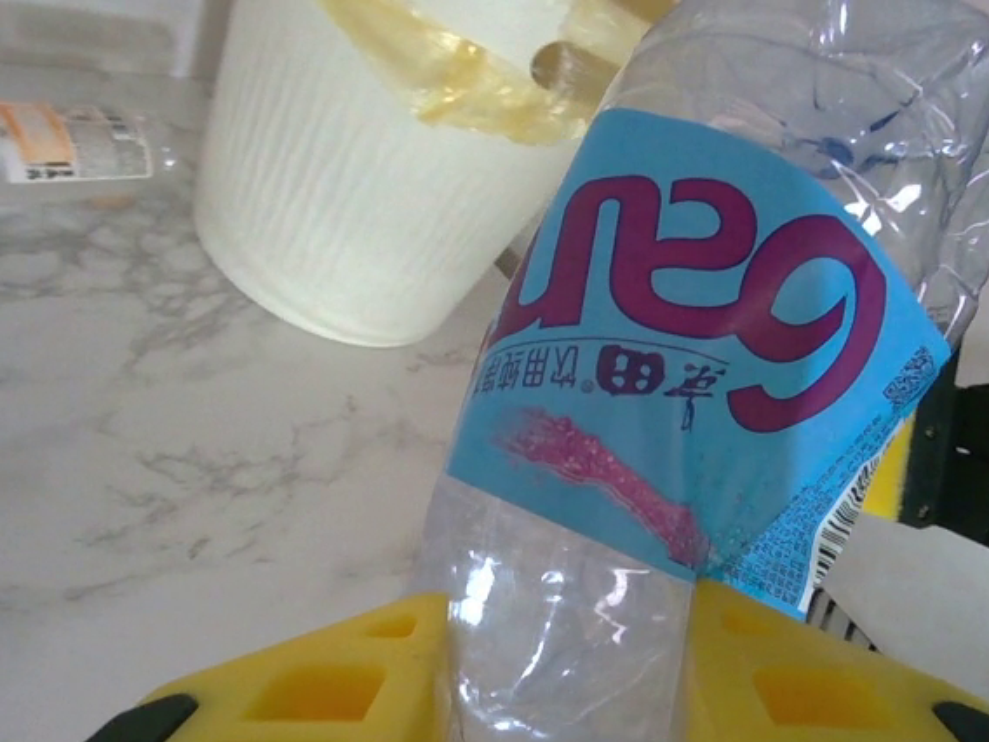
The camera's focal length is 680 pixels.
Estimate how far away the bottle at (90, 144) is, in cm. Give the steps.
Physical size ≈ 5.7 cm
Endpoints: (90, 105), (90, 199)
Apparent size = 199 - 105 = 94 px
Distance = focal length · physical size / apparent size = 680 · 5.7 / 94 = 41.2 cm
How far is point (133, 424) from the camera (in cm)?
38.3
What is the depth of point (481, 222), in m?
0.451
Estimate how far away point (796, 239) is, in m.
0.080
